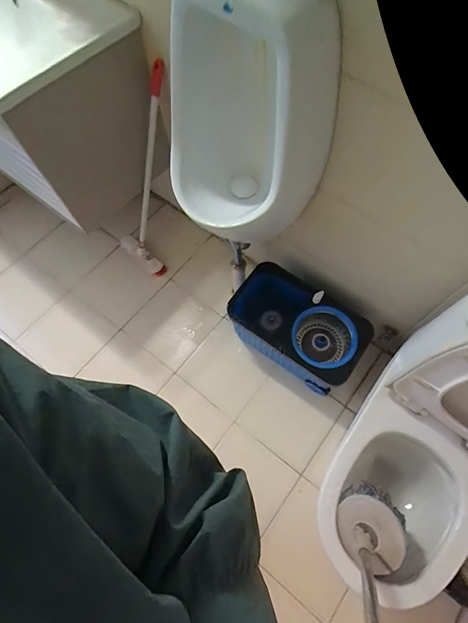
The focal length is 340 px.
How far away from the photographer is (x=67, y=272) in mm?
1574

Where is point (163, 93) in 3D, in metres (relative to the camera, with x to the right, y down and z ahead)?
(-0.195, -0.609, 0.977)

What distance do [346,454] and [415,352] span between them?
0.32 meters

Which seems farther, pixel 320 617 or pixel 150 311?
pixel 150 311

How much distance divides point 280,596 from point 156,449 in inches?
46.26

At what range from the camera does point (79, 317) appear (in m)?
1.48

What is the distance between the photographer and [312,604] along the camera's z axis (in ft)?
3.47

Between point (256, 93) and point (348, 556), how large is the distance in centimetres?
119.5

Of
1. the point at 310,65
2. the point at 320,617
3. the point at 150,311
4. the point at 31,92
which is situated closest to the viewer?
the point at 310,65

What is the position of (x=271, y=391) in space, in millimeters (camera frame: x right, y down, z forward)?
(143, 303, 1289)

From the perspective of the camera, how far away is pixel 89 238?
57.66 inches

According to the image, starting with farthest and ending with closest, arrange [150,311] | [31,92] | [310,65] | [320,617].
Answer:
[150,311] > [320,617] > [31,92] > [310,65]

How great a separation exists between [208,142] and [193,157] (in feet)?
0.20

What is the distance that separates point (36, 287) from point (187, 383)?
33.87 inches

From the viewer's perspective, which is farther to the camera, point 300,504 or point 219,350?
point 219,350

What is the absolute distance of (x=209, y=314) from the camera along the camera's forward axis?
1.45 metres

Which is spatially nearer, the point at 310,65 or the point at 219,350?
the point at 310,65

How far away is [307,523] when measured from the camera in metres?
1.13

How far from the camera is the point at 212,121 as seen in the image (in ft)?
3.16

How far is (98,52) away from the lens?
879mm

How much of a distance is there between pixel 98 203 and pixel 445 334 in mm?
1229

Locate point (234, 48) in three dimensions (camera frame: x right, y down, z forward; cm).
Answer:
(0.4, -61.2, 80.8)

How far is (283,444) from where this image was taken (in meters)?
1.24
